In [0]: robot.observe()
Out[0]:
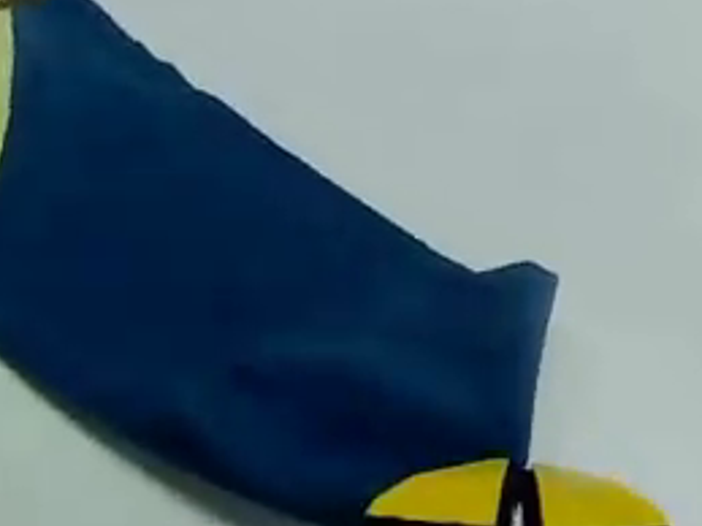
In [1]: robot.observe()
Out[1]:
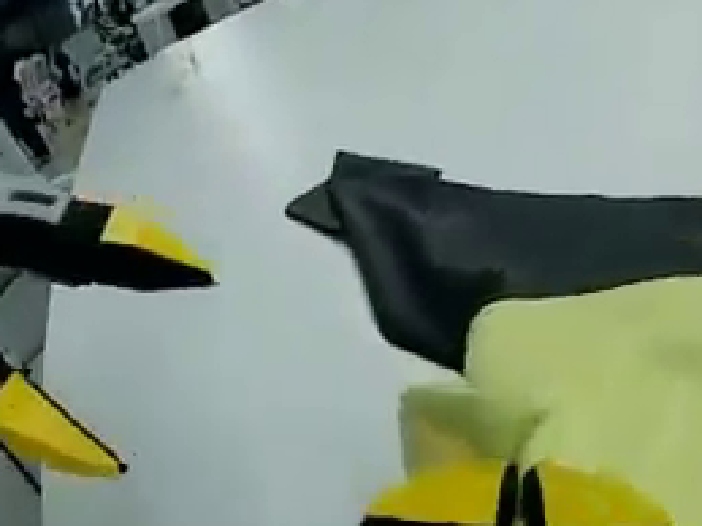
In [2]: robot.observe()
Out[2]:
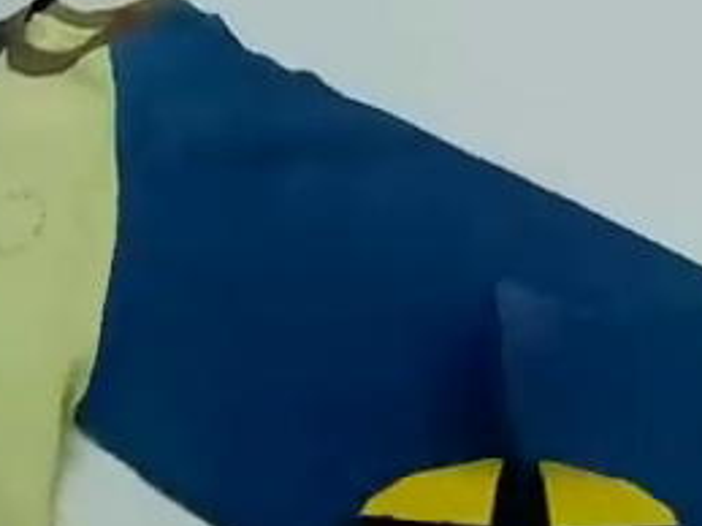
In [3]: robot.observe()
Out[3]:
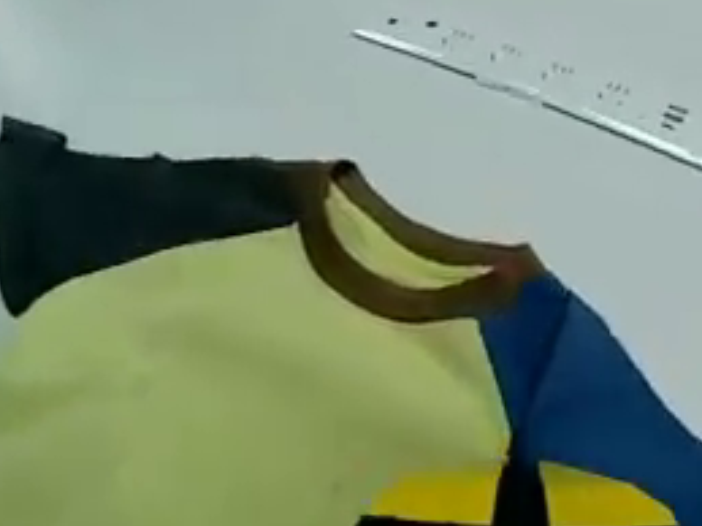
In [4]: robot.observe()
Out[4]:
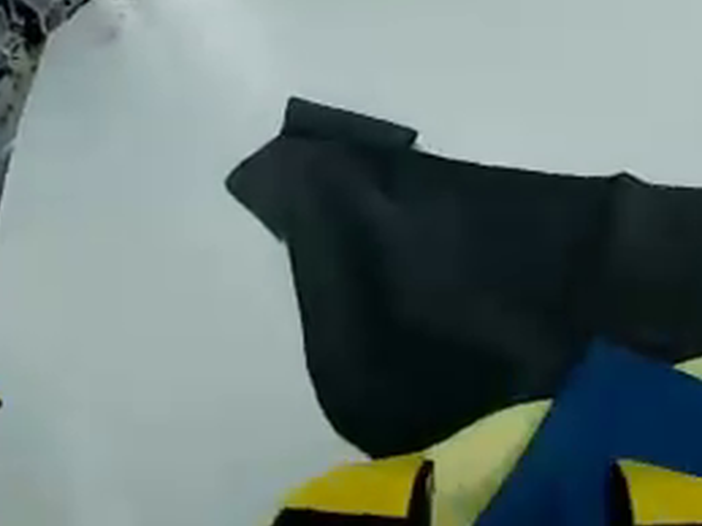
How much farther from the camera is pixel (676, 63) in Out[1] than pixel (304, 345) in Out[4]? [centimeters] 17.4 cm
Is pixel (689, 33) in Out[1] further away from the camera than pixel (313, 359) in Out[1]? Yes
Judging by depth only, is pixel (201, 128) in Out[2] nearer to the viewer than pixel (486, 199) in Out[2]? No
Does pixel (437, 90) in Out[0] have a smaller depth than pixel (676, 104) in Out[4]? No
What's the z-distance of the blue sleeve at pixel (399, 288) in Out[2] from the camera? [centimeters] 16.0 cm
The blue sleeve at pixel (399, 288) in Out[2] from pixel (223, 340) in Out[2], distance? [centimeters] 5.3 cm
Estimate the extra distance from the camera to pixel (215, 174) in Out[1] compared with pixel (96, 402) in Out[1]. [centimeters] 22.5 cm
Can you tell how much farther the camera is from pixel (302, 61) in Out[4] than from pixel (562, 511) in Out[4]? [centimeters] 27.3 cm
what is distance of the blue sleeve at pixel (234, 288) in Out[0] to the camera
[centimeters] 18.9 cm
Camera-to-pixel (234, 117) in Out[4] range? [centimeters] 40.6 cm
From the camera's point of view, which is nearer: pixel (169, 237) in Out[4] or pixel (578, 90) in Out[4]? Pixel (578, 90) in Out[4]
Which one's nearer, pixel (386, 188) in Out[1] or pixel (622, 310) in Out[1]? Pixel (622, 310) in Out[1]
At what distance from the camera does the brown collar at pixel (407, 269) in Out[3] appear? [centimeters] 28.4 cm
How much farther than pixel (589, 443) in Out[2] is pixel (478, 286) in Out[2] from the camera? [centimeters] 4.1 cm
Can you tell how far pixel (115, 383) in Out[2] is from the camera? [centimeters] 16.2 cm
